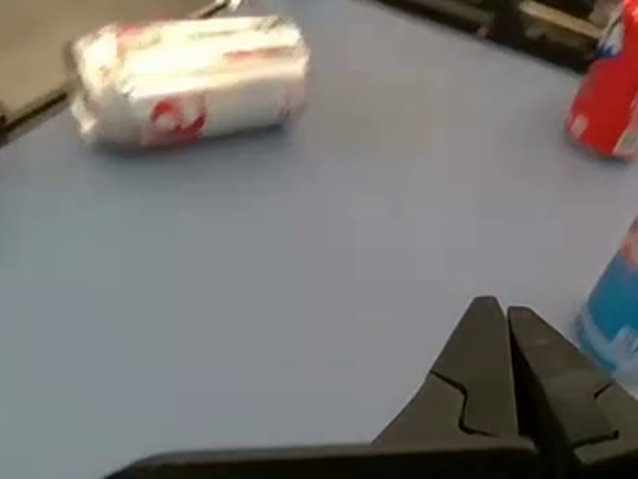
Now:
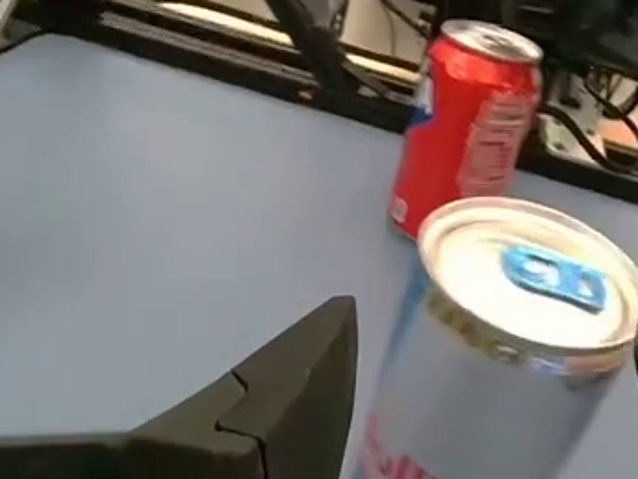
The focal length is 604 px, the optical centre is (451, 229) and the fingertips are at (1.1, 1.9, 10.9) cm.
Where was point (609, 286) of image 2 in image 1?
out of view
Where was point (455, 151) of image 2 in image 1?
[633, 83]
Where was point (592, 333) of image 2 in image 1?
out of view
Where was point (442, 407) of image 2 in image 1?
out of view
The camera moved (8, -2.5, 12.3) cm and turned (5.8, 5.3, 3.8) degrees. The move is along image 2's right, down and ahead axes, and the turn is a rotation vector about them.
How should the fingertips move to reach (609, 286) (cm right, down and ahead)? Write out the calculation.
Match in image 1: out of view, so can't triangulate
Estimated depth ≈ 12.9 cm
Right of the camera = (x - centre x) · depth / focal length = (609 - 451) · 12.9 / 604 = 3.4 cm
Down from the camera = (y - centre y) · depth / focal length = (286 - 229) · 12.9 / 604 = 1.2 cm
Offset = (right, down, depth) - fingertips = (3.4, 1.2, 12.9) - (1.1, 1.9, 10.9) = (2.3, -0.7, 2.0) cm
Would the fingertips close on that exact spot? no
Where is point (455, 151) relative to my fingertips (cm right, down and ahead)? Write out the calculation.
Match in image 1: (633, 83)
Lens distortion: small
Corrected for the turn = (633, 83) rotated by (-5.8, -5.3, -3.8) degrees = (563, 139)
Parallax in x = 563 - 455 = 108 px
Pixels from centre = 563 - 451 = 112 px
Depth = (focal length · move right - pixels from centre · move ahead) / parallax = (604 · 8 - 112 · 12.3) / 108 = (4832 - 1377.6) / 108 = 3454.4 / 108 = 32.0 cm
Right of the camera = (x - centre x) · depth / focal length = (455 - 451) · 32.0 / 604 = 0.2 cm
Down from the camera = (y - centre y) · depth / focal length = (151 - 229) · 32.0 / 604 = -4.1 cm
Offset = (right, down, depth) - fingertips = (0.2, -4.1, 32.0) - (1.1, 1.9, 10.9) = (-0.9, -6.0, 21.1) cm
Would the fingertips close on that exact spot? no
